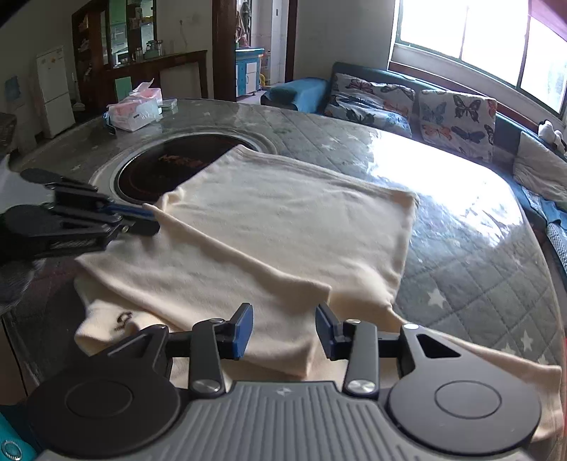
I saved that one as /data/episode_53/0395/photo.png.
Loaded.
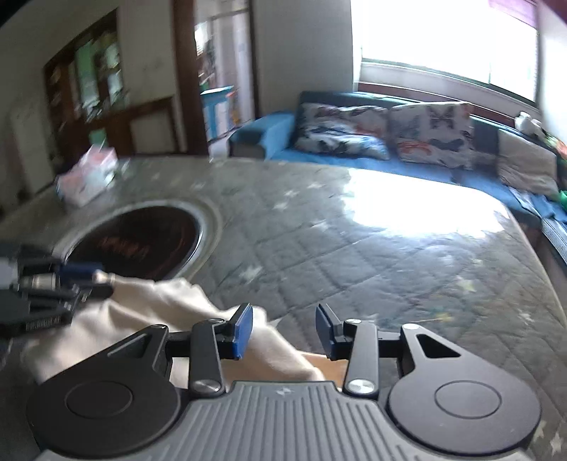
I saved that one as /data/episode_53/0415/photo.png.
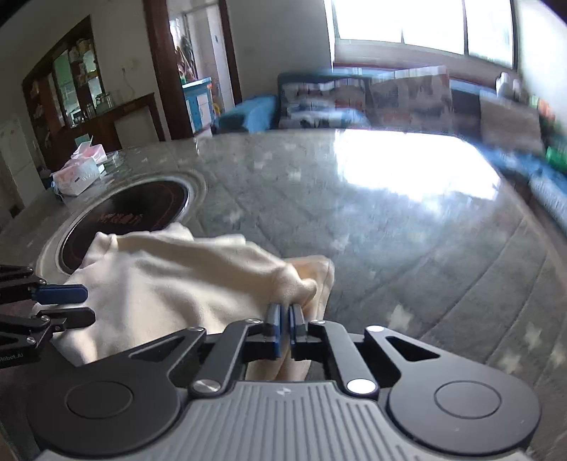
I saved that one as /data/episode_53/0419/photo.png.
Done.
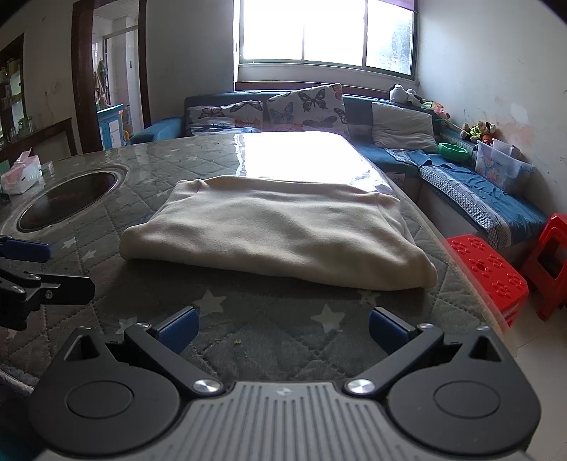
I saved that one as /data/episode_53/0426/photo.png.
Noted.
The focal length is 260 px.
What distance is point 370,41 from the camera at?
The z-distance from the camera to point 370,41 is 220.6 cm.
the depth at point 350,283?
The photo places point 350,283 at a depth of 19.8 cm.
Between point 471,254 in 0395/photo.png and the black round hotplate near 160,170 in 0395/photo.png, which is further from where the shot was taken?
Given the black round hotplate near 160,170 in 0395/photo.png and point 471,254 in 0395/photo.png, the farther one from the lens is the black round hotplate near 160,170 in 0395/photo.png.
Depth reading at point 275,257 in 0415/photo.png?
Relative to the camera, point 275,257 in 0415/photo.png sits at a depth of 29.2 cm.
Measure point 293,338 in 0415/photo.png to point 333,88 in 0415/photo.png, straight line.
The vector from point 293,338 in 0415/photo.png to point 333,88 in 0415/photo.png has a length of 202.6 cm.
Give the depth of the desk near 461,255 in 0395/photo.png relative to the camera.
The desk near 461,255 in 0395/photo.png lies at roughly 25.8 cm from the camera.
